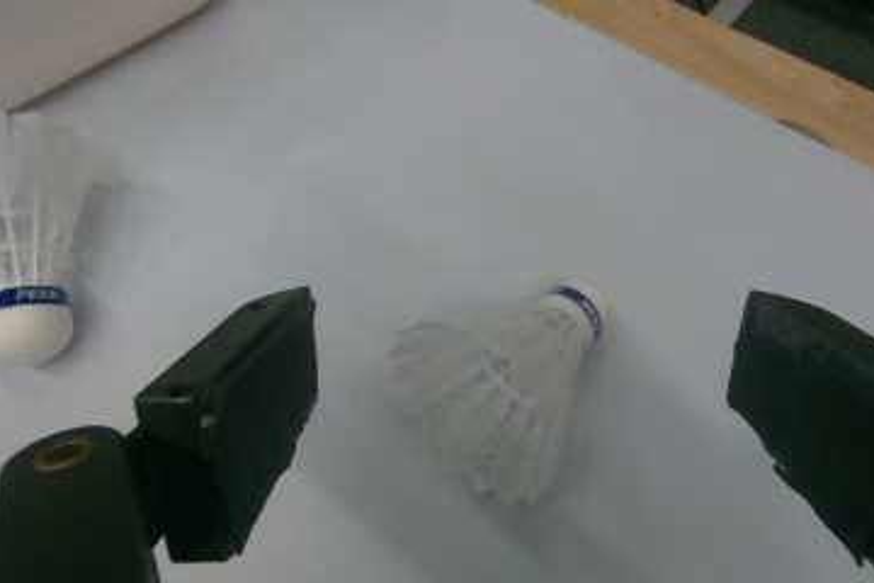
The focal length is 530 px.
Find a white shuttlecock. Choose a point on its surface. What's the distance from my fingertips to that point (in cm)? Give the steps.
Where the fingertips would meet: at (511, 320), depth ≈ 11.2 cm
White shuttlecock: at (486, 368), depth ≈ 19.8 cm
Ahead = object depth - fingertip depth = 19.8 - 11.2 = 8.6 cm
Right of the fingertips ≈ -0.2 cm
Down from the fingertips ≈ 2.3 cm
Total distance = √(ahead² + right² + down²) = √(8.6² + (-0.2)² + 2.3²) = 8.9 cm
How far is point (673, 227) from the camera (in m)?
0.243
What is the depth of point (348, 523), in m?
0.173
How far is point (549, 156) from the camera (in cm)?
25.7
